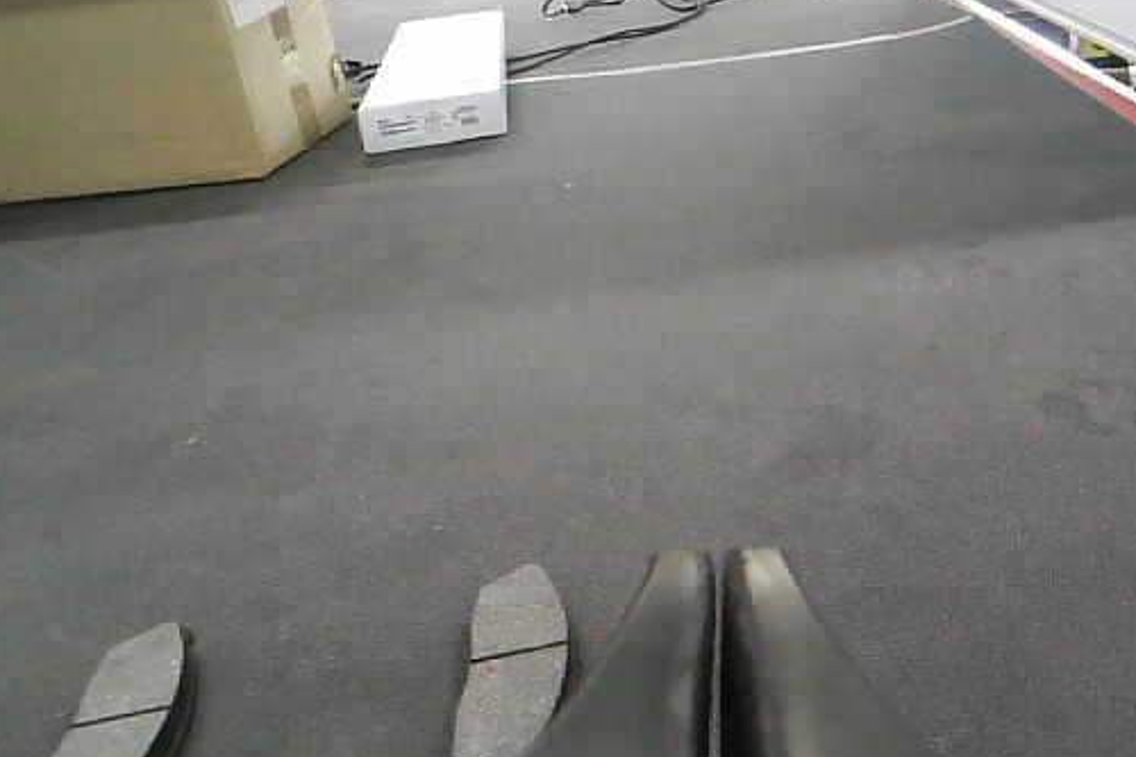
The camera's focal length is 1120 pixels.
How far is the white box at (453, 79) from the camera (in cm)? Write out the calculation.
True span ≈ 14.1 cm
Endpoints: (368, 91), (503, 72)
Span in the image = √((503 - 368)² + (91 - 72)²) = 136 px
Depth = focal length · true span / span in the image = 1120 · 14.1 / 136 = 116.1 cm
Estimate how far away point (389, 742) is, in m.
0.366
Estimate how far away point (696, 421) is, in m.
0.536
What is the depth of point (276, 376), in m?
0.640
